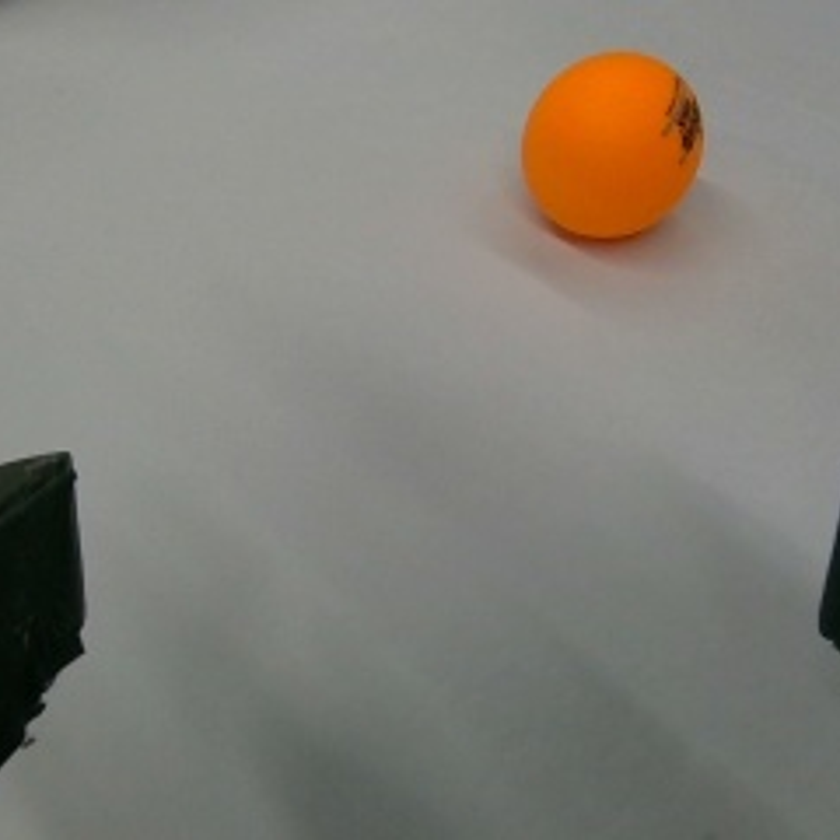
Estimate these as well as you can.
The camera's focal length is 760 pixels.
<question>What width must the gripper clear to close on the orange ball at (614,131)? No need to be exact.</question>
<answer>Around 4 cm, I'd say.</answer>
